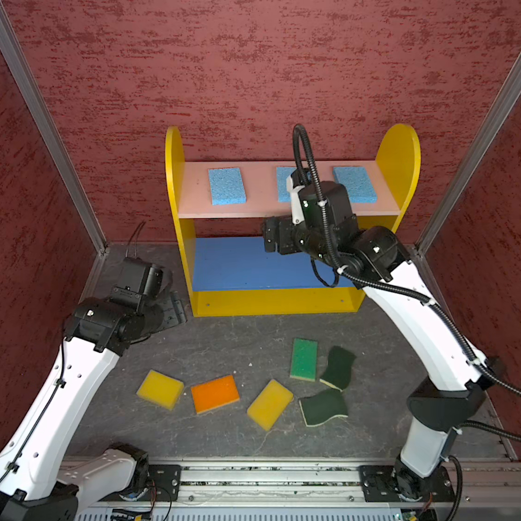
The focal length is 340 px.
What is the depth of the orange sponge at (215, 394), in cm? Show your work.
Real span: about 12.3 cm
Edge pixels: (192, 400), (238, 387)
Apparent span = sqrt((238 - 192)^2 + (400 - 387)^2) = 48 px
Depth = focal length * real span / apparent span = 340 * 12.3 / 48 = 87.1 cm
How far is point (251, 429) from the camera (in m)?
0.838
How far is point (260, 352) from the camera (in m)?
0.972
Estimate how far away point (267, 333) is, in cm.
100.8
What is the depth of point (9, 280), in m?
0.802
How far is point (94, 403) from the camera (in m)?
0.877
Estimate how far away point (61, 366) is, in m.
0.430
